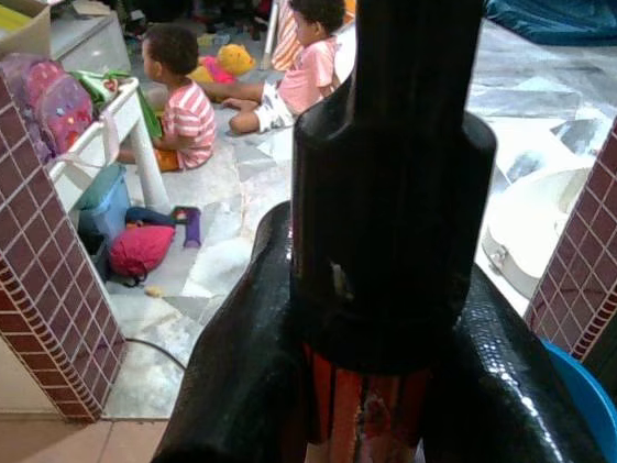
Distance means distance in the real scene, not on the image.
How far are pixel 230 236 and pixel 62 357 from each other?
56.6 cm

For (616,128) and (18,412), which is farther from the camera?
(18,412)

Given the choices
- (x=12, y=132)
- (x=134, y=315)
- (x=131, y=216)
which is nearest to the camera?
(x=12, y=132)

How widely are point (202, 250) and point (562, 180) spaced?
95.9cm

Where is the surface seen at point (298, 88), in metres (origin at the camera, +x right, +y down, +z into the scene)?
(-0.035, -0.522, 1.631)

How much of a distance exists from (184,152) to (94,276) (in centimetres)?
69.2

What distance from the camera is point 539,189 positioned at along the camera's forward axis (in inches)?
45.05

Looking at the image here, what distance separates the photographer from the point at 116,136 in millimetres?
982

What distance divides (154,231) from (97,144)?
12.29 inches

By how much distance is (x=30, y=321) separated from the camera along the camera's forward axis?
0.67 metres

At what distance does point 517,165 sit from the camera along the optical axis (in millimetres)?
1458

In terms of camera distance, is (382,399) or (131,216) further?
(131,216)

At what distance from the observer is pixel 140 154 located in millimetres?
1175

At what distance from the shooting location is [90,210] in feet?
3.54

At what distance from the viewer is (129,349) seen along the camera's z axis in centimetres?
98.4

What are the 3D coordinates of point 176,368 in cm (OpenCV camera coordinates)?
(-27.3, 28.5, 94.6)

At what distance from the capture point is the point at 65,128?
84.9cm

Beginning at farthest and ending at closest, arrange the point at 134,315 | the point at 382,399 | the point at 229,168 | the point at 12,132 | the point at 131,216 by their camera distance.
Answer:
the point at 229,168, the point at 131,216, the point at 134,315, the point at 12,132, the point at 382,399

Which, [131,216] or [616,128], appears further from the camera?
[131,216]

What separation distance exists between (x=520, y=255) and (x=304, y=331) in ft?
3.63

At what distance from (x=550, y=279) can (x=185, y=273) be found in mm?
829

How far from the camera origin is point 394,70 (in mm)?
53

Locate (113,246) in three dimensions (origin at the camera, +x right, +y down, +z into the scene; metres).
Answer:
(-0.476, 0.038, 1.115)
